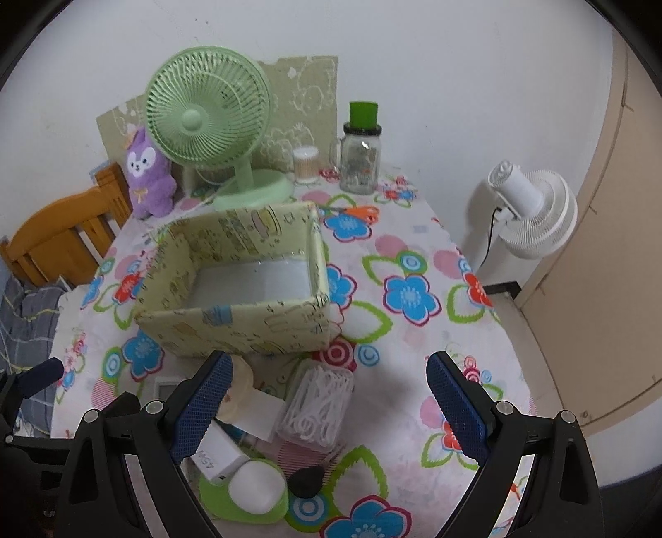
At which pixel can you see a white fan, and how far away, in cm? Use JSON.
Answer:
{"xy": [533, 207], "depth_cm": 49.2}

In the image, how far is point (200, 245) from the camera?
0.324 m

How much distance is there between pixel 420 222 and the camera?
44.0 centimetres

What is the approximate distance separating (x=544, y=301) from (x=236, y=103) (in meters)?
1.453

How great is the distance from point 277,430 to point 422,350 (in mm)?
185

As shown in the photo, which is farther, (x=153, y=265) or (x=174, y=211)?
(x=174, y=211)

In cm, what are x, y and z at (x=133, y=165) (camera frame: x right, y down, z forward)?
(-43.5, -26.2, 39.5)

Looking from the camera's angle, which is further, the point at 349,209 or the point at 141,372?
the point at 349,209

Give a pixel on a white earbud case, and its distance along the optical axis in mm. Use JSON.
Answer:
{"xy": [256, 485], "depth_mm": 164}

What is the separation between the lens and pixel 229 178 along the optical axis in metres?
0.557

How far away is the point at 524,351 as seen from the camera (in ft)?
3.289

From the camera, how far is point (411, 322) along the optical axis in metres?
0.305

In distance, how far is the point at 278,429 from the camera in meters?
0.211

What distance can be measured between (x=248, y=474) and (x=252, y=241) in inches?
11.00

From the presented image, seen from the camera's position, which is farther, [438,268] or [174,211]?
[174,211]

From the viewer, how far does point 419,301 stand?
326mm

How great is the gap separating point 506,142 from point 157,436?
0.906 metres

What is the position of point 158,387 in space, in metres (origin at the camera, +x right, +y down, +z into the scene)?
(-0.196, 0.119, 0.227)

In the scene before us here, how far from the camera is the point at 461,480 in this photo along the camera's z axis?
17.7 cm
